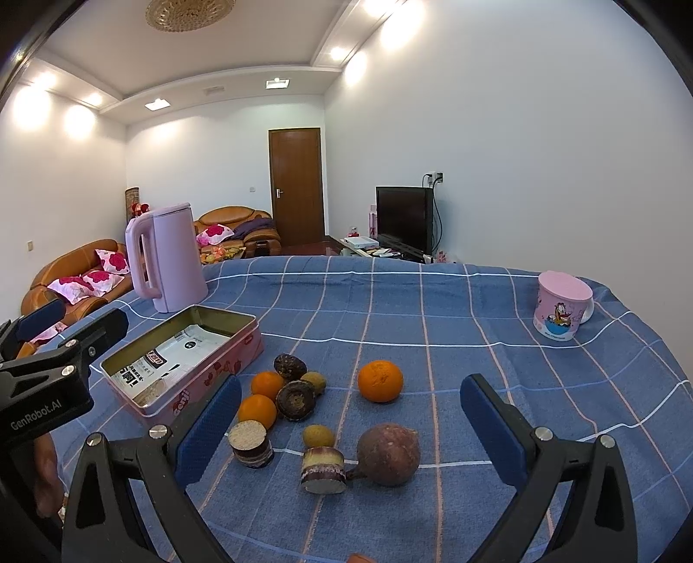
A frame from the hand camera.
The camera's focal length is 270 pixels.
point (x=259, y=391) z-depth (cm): 24
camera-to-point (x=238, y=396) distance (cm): 10
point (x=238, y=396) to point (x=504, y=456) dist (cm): 10
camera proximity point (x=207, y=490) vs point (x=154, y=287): point (x=207, y=490)
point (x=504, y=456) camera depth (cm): 6
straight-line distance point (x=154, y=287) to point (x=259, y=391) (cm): 38
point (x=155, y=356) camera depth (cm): 31
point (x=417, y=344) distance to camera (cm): 35
